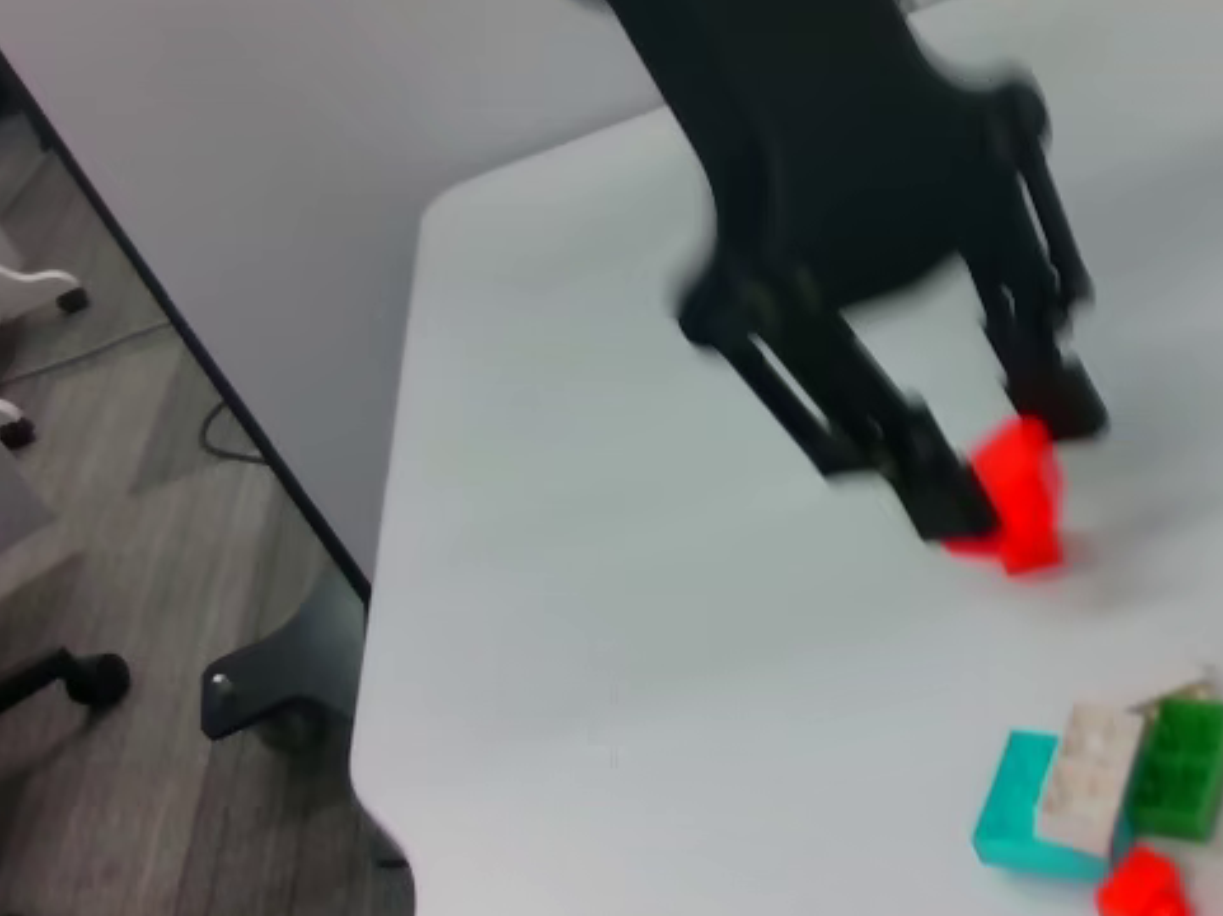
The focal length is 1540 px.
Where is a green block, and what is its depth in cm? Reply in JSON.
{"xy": [1181, 782], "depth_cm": 33.5}
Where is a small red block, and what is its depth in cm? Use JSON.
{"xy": [1140, 899], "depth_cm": 31.1}
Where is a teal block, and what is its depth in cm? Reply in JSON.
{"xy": [1005, 846], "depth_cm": 33.6}
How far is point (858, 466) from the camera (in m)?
0.360
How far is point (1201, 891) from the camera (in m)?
0.325
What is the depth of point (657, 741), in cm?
41.1
